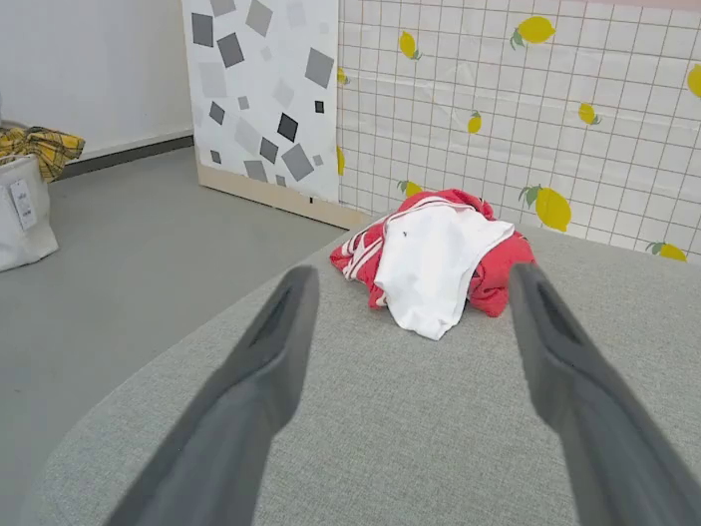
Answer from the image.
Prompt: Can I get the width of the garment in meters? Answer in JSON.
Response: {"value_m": 0.078}

